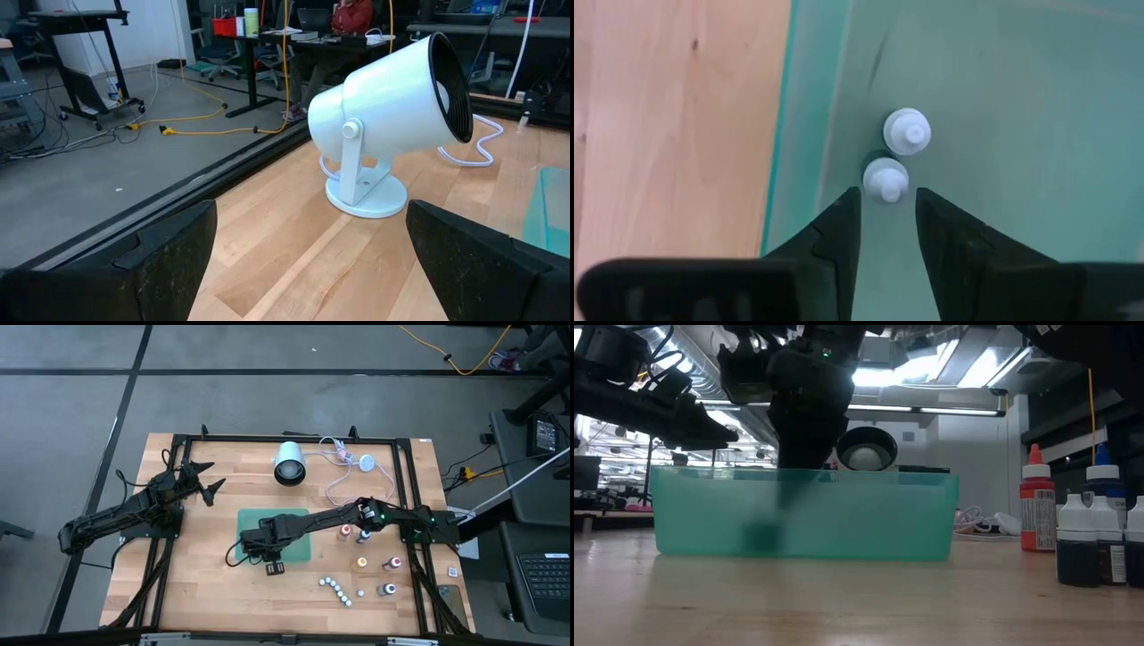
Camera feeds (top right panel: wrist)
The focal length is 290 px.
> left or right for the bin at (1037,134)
Right, no doubt.
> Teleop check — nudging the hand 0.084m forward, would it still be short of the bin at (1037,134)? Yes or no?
no
